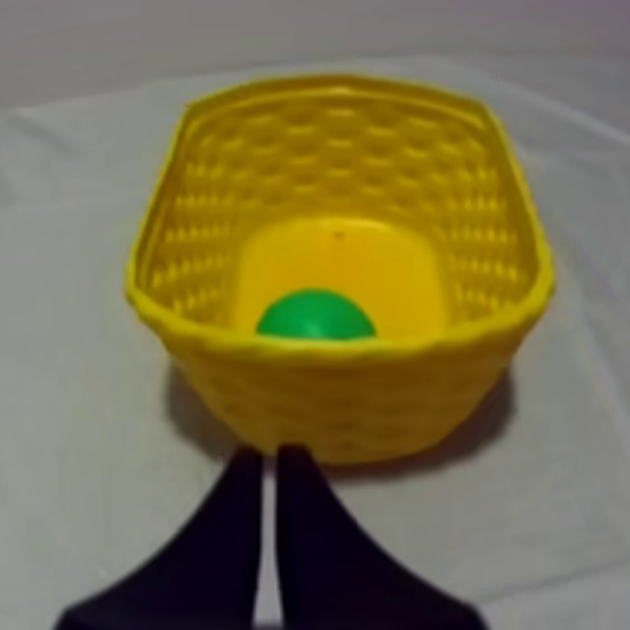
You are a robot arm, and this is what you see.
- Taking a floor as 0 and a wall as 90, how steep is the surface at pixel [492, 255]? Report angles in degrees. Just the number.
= 76
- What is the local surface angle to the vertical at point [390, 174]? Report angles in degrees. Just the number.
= 7
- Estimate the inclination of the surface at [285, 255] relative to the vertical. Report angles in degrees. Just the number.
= 90
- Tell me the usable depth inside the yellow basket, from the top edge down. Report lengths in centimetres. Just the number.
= 10.2
